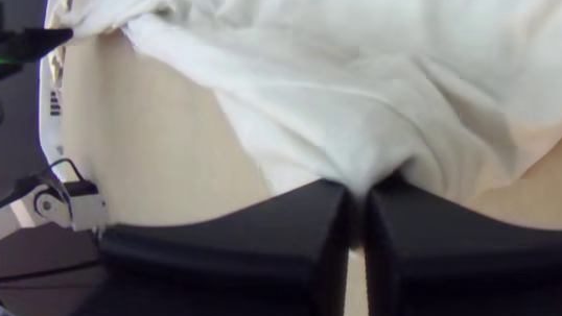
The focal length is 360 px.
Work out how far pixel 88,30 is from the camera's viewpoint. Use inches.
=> 16.0 inches
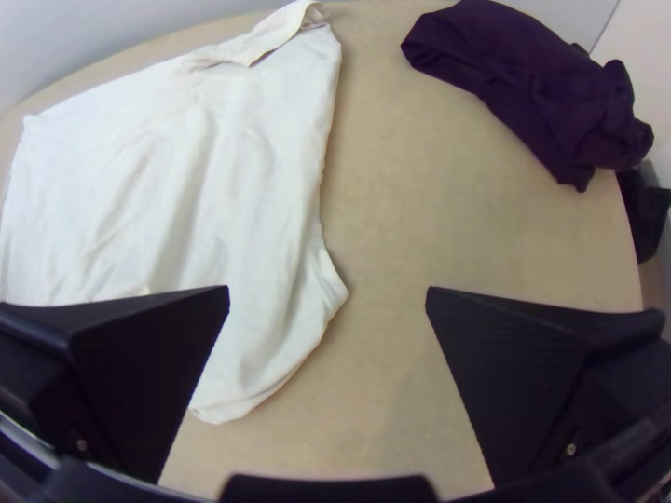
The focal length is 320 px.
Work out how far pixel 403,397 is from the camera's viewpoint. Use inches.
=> 9.5 inches
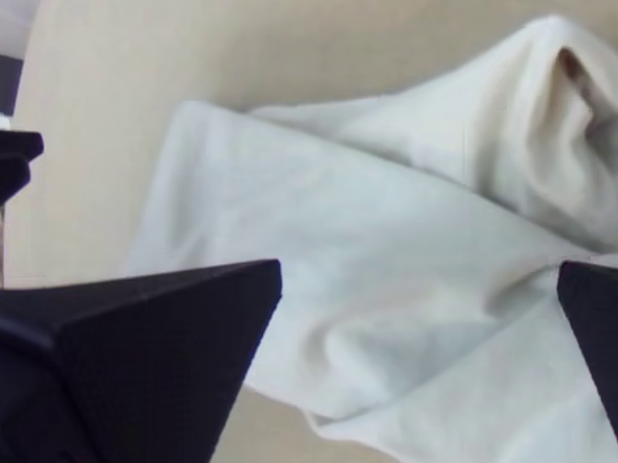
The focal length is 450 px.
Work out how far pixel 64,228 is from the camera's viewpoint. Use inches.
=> 16.1 inches
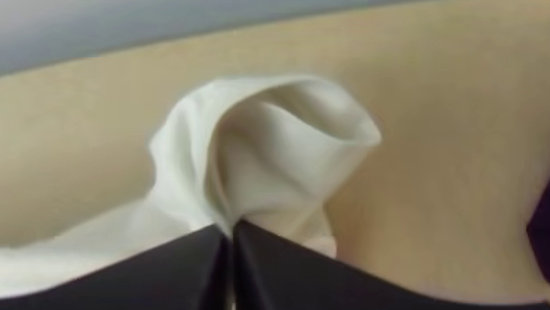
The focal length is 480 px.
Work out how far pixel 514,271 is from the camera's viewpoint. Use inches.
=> 7.5 inches
